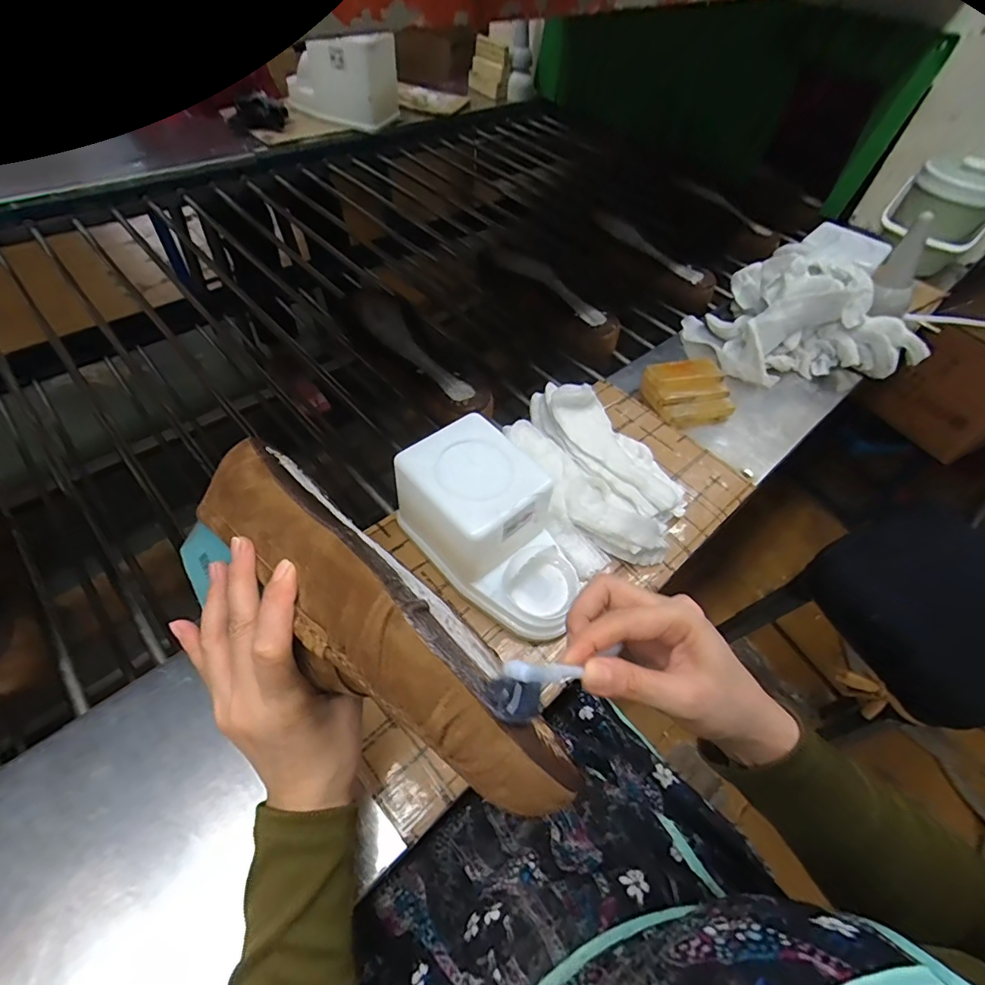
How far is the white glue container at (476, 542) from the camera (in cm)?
43.1
